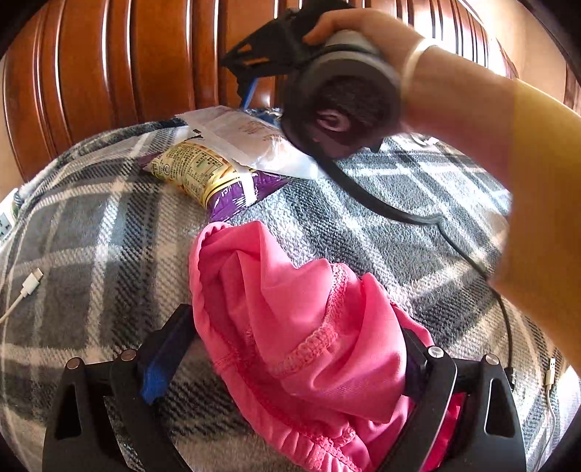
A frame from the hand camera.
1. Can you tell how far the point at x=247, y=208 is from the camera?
18.3 cm
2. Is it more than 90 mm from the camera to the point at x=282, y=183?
Yes
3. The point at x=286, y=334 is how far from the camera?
7.6 cm
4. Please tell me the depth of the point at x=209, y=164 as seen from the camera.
15.6 cm
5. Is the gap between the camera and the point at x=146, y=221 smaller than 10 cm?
No
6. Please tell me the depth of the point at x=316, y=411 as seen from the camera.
7.0 cm
